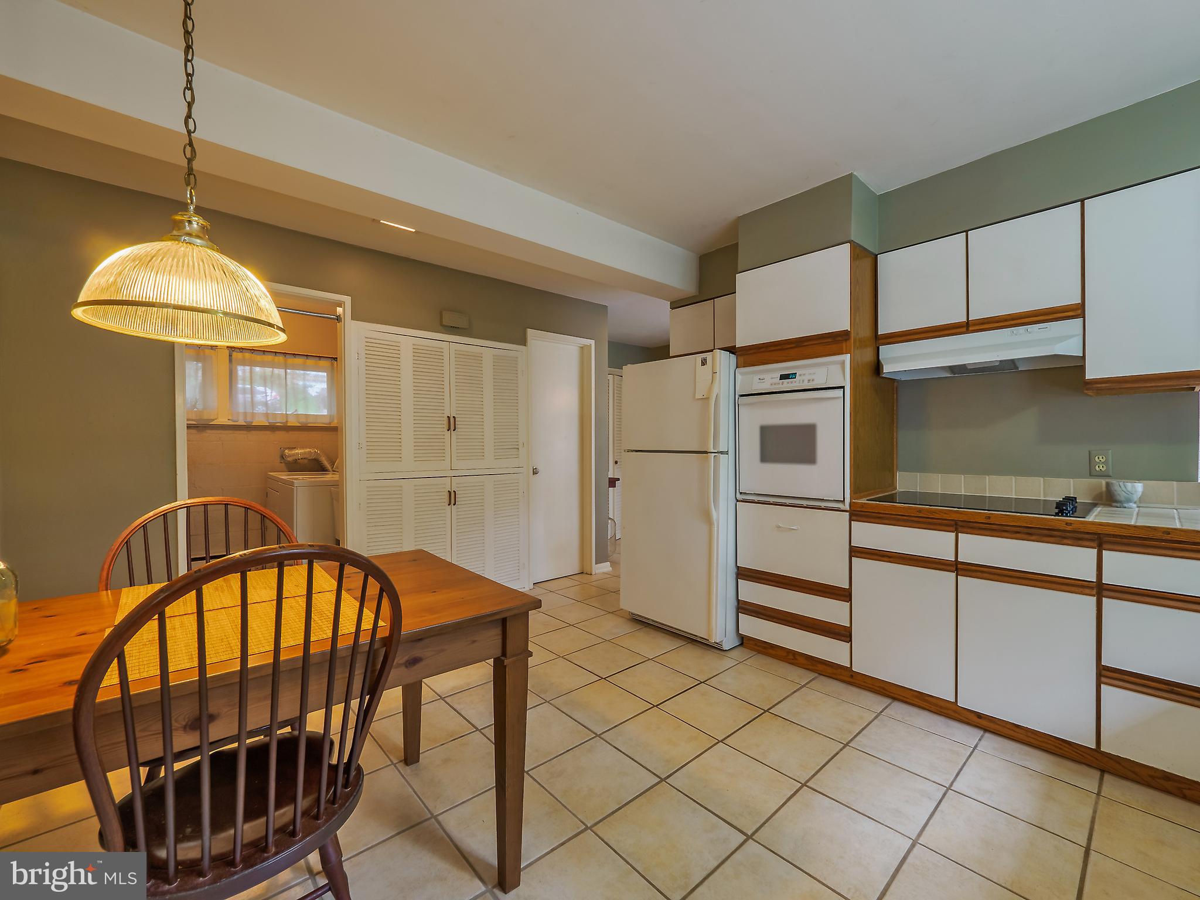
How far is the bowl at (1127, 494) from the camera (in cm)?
200.3
